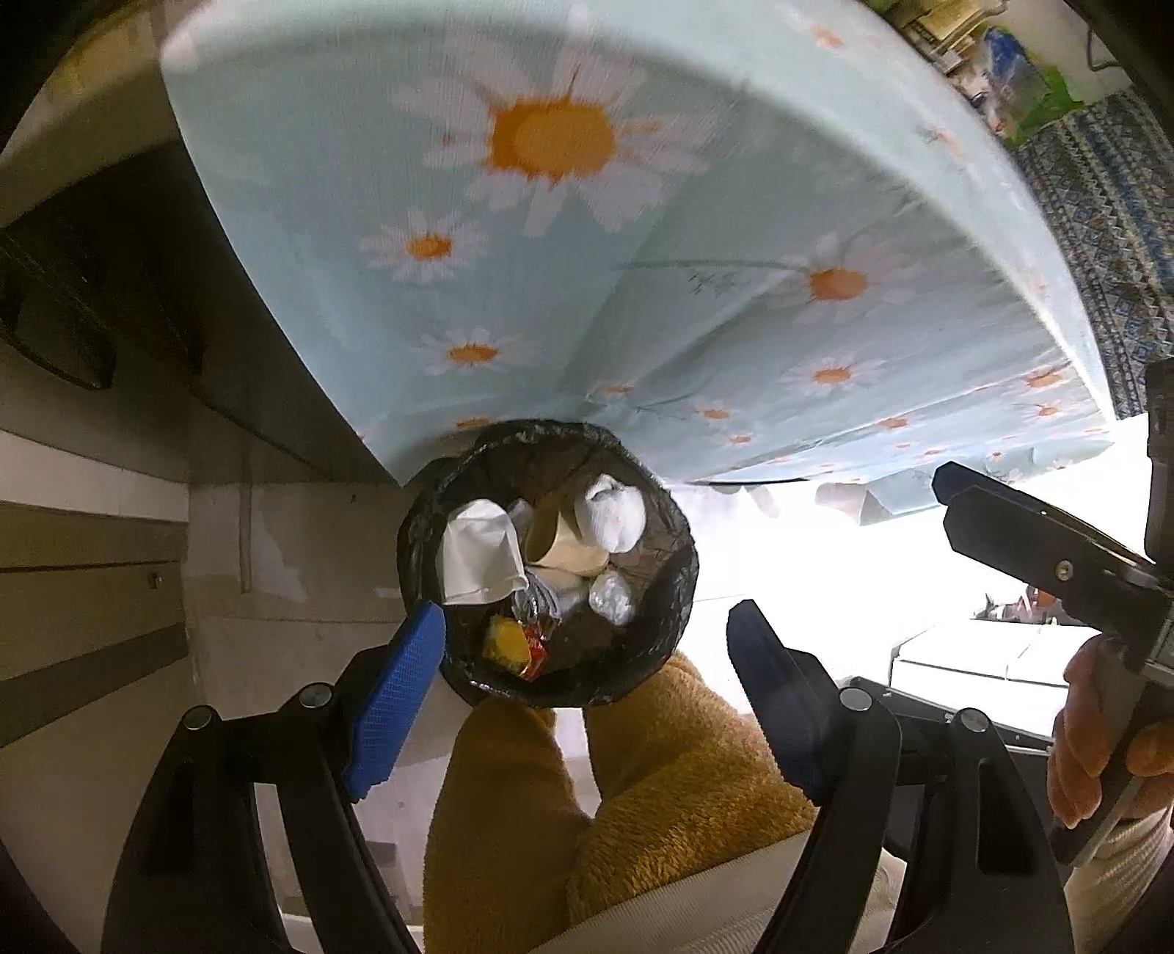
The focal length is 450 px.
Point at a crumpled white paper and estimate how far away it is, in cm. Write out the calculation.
Location: (478, 551)
Edge pixels: (465, 505), (488, 603)
Apparent size = sqrt((488 - 465)^2 + (603 - 505)^2) = 101 px
Physical size ≈ 9.1 cm
Depth = focal length * physical size / apparent size = 450 * 9.1 / 101 = 40.5 cm
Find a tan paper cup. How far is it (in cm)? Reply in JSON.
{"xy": [562, 547], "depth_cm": 41.6}
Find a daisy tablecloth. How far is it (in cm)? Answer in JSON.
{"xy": [661, 257], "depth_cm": 12.2}
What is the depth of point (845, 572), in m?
1.167
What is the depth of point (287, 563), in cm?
72.9
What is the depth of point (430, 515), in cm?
34.6
